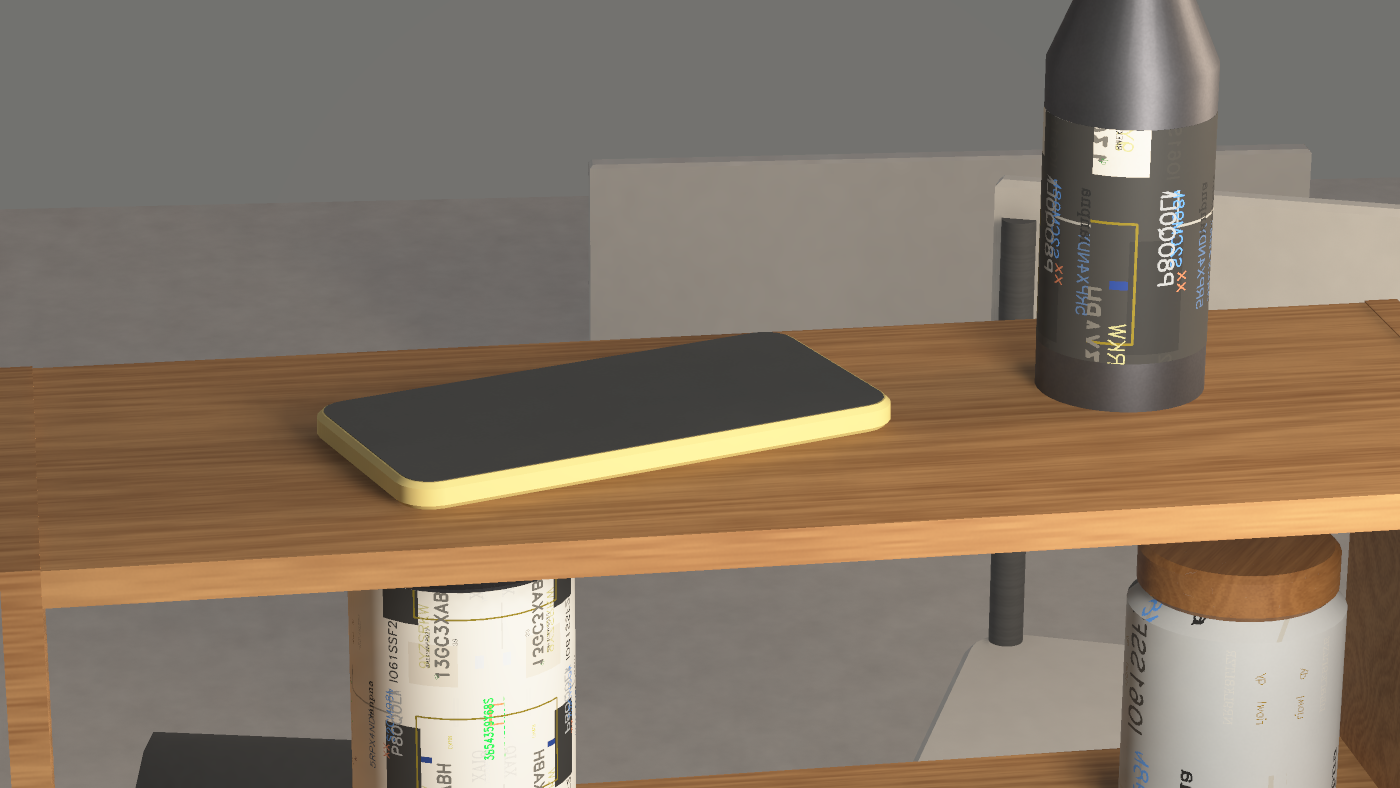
From where the picture was taken, the phone at column 599, row 419 is about 118cm away.
The jar at column 1234, row 664 sits 124cm from the camera.
From the camera's viewpoint, the closer of the spot at column 208, row 250 and the spot at column 785, row 349 is the spot at column 785, row 349.
The scene depth at the spot at column 1186, row 419 is 121cm.
From where the picture was taken, the spot at column 1160, row 578 is about 125cm away.
The jar at column 1234, row 664 and the phone at column 599, row 419 are 21cm apart.
